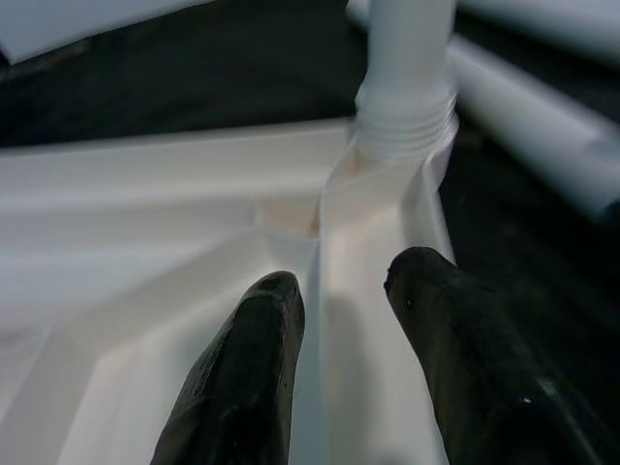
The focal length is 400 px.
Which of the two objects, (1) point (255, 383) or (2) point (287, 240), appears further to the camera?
(2) point (287, 240)

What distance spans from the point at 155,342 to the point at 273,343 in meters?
0.125

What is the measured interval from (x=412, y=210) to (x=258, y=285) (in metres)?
0.119

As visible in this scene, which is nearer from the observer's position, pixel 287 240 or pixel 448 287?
pixel 448 287

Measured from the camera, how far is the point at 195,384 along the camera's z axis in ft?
0.207

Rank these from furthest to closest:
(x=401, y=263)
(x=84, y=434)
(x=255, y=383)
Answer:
(x=84, y=434), (x=401, y=263), (x=255, y=383)

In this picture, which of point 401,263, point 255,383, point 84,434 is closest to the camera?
point 255,383

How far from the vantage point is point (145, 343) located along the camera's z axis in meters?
0.174

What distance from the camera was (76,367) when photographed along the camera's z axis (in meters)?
0.170

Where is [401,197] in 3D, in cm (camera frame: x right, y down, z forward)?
(4.5, -1.8, 19.5)

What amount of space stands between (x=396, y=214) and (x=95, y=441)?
0.160m

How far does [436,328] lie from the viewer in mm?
74

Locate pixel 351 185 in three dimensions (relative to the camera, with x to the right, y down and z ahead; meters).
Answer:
(0.019, -0.024, 0.191)

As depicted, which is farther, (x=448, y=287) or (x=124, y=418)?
(x=124, y=418)

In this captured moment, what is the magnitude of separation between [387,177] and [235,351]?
0.144 meters

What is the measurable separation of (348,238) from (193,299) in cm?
7.7

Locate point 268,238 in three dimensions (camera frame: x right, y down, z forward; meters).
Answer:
(-0.020, 0.002, 0.190)

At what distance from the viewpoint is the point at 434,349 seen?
0.244ft

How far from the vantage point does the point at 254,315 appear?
74 mm

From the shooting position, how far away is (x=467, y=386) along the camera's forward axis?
0.061m

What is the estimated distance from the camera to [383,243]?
0.181 m

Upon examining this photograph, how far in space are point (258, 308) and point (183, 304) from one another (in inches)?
4.45

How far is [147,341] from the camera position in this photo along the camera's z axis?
174 mm
